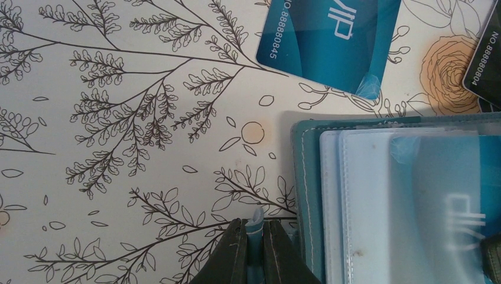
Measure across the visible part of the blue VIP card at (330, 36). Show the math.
Real span ≈ 5.4 cm
Edge pixels: (265, 21), (388, 50)
Span in pixels = sqrt((388 - 265)^2 + (50 - 21)^2) = 126 px
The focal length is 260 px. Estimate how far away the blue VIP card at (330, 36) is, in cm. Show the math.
Distance from the camera = focal length * real span / span in pixels = 260 * 5.4 / 126 = 11.1 cm
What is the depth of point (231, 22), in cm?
10.0
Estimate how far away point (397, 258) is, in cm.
9.7
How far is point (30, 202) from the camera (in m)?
0.089
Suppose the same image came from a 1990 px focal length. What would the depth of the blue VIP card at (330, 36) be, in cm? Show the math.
Distance from the camera = focal length * real span / span in pixels = 1990 * 5.4 / 126 = 85.3 cm
